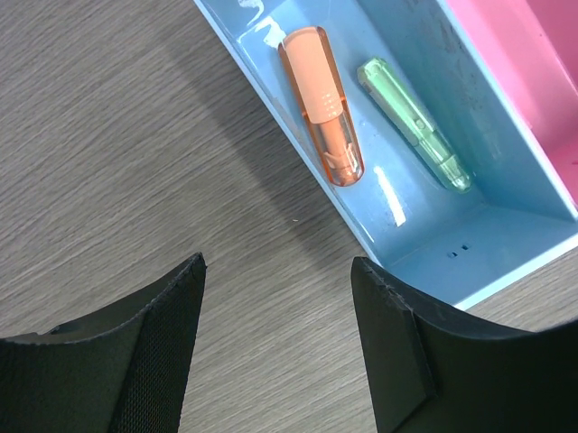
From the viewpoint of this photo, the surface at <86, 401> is 60 millimeters away.
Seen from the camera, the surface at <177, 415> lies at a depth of 109 millimeters.
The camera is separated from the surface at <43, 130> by 213 millimeters.
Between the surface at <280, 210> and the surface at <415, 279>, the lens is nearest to the surface at <415, 279>.
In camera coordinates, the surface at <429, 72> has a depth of 166 millimeters.
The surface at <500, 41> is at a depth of 191 millimeters.
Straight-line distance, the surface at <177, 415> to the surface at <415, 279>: 121 millimeters.
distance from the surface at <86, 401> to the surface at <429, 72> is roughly 178 millimeters
